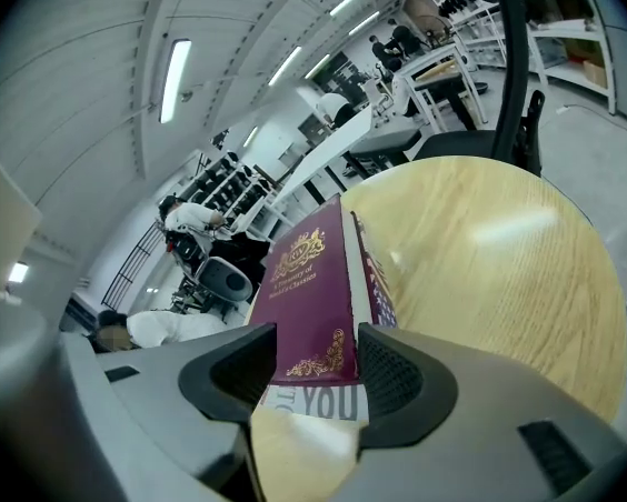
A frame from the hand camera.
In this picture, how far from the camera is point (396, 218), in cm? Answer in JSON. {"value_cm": 23.8}
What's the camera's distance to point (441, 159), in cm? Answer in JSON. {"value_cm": 22.1}
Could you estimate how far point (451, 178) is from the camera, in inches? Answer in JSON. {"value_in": 7.5}
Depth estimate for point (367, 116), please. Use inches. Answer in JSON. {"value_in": 27.6}
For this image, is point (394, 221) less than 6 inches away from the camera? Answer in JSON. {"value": false}
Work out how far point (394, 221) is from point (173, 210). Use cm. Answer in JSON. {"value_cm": 162.8}
